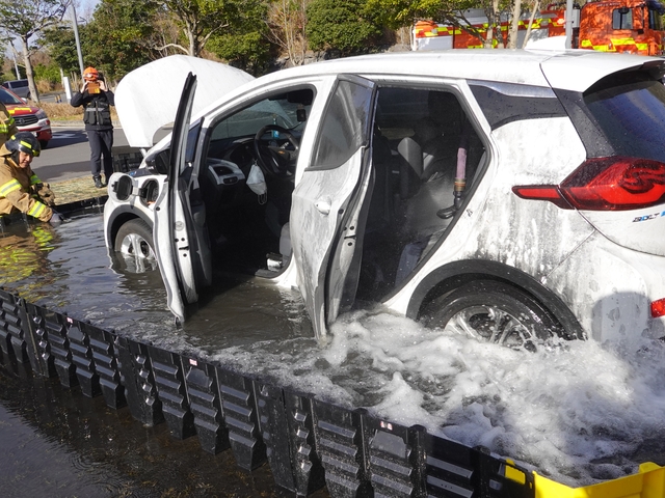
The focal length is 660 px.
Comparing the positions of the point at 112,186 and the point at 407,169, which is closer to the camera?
the point at 407,169

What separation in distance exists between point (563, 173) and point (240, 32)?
2803cm

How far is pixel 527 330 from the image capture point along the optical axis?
2998 mm

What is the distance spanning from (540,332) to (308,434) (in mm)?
1135

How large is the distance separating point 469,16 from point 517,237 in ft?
69.7

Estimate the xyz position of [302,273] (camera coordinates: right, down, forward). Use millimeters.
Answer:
(-157, 130, 3525)

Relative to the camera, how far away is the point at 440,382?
3.13m

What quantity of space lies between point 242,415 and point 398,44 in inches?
1131

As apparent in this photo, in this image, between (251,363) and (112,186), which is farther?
(112,186)

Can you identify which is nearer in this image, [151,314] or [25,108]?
[151,314]

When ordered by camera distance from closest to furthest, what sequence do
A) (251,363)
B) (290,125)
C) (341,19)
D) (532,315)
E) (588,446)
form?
(588,446), (532,315), (251,363), (290,125), (341,19)

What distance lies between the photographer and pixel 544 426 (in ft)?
8.73

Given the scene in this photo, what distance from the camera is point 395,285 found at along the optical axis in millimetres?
3606

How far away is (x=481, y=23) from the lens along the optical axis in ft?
72.6

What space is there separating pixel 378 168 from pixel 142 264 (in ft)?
6.88

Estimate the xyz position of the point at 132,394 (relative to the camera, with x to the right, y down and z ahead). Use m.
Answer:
(-1.03, 0.75, 3.44)

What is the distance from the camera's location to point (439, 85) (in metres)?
3.19

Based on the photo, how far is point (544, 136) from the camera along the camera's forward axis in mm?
2850

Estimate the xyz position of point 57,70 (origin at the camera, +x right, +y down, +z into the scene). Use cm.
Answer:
(-1903, -1241, 4634)

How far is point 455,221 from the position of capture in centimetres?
314

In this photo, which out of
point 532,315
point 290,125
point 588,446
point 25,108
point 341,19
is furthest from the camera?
point 341,19

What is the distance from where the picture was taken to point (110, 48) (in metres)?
32.5

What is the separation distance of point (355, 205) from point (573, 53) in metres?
1.31
